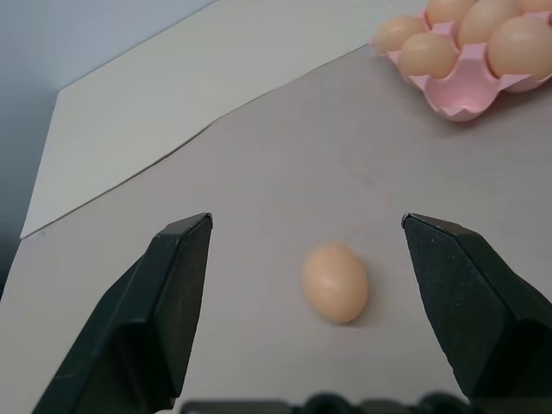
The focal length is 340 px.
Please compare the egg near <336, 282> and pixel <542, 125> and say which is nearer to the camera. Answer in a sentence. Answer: From the camera's viewpoint, the closer of the egg near <336, 282> and pixel <542, 125> is the egg near <336, 282>.
